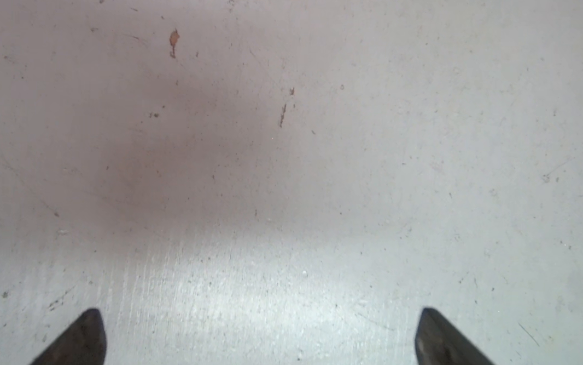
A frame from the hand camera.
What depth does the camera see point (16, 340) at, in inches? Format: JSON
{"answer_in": 5.6}

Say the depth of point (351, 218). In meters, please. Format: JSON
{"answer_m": 0.186}

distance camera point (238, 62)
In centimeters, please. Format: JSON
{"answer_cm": 15.6}

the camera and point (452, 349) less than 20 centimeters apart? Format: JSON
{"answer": true}

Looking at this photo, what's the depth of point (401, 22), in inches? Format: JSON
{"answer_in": 7.2}

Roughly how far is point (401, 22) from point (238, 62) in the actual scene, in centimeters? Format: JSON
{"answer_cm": 8.7}

